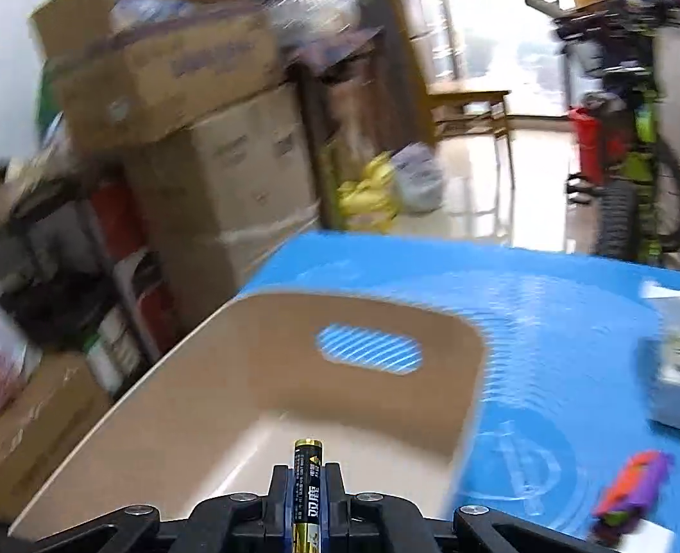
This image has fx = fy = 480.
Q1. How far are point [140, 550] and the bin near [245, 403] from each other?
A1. about 12.6 inches

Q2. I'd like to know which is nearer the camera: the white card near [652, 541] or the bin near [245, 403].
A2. the white card

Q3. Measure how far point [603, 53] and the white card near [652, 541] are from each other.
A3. about 51.2 inches

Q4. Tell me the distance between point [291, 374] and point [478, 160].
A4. about 85.0 inches

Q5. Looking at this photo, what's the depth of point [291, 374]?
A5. about 14.7 inches

